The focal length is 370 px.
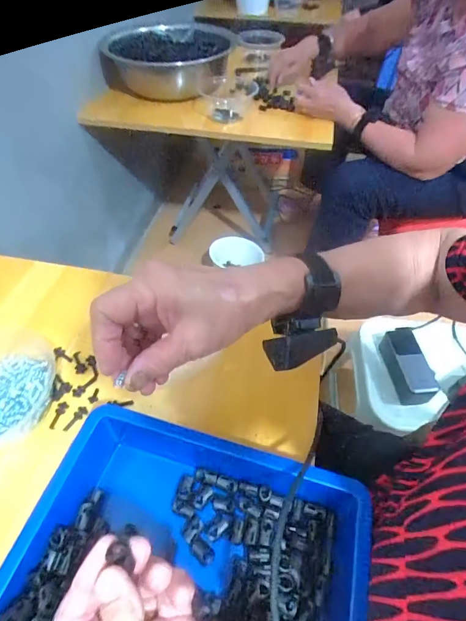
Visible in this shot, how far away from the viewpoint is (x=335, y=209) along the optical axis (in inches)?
37.17

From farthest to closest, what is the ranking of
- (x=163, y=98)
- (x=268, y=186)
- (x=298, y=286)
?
(x=268, y=186) → (x=163, y=98) → (x=298, y=286)

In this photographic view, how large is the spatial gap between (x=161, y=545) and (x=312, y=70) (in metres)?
1.174

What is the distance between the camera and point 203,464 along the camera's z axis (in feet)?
1.155

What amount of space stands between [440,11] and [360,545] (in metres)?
1.004

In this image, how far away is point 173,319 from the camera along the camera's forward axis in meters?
0.250

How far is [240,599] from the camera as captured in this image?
27.8 cm

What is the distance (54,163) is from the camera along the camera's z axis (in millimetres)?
1056

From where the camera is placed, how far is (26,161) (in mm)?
1049

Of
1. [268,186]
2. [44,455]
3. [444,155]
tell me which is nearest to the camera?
[44,455]

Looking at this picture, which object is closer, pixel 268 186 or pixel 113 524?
pixel 113 524

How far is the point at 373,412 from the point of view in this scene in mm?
650

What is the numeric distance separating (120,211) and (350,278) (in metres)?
1.058

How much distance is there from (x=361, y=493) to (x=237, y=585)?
12.0 cm

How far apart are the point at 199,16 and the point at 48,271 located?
149.9cm

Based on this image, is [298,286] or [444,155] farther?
[444,155]

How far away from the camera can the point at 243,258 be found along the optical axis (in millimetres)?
1206

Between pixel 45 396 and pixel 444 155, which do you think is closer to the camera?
pixel 45 396

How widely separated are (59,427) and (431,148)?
2.659ft

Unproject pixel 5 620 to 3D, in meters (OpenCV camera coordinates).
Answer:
(-0.150, 0.204, 0.240)

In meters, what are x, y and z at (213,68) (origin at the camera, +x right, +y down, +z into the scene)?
(-0.054, -0.660, 0.994)

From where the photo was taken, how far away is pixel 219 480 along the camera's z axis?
1.114ft

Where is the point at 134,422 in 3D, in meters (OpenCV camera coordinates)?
(-0.088, 0.100, 0.328)
